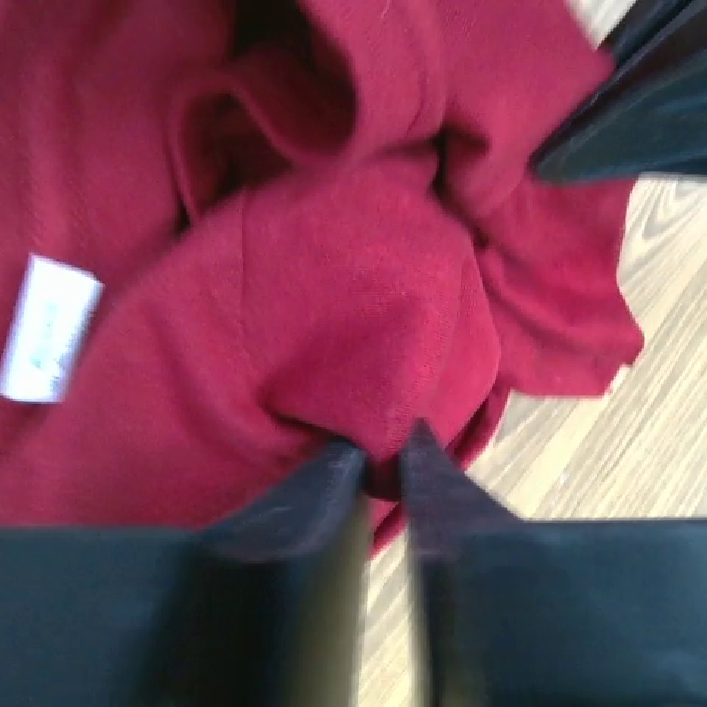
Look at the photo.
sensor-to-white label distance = 4.7 inches.
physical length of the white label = 1.2 inches.
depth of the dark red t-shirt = 4.8 inches.
